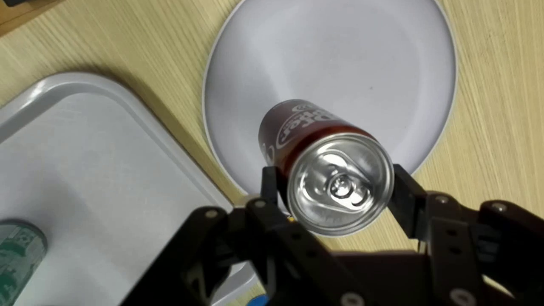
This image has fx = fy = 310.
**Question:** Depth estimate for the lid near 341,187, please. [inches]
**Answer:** 5.9 in, roughly.

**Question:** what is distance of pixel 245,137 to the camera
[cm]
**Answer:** 31.9 cm.

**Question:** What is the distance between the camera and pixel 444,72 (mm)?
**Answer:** That's 328 mm.

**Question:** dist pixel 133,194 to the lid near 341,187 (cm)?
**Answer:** The distance is about 24.7 cm.

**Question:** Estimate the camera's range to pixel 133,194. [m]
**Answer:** 0.319 m from the camera.

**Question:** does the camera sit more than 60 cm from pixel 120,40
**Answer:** No

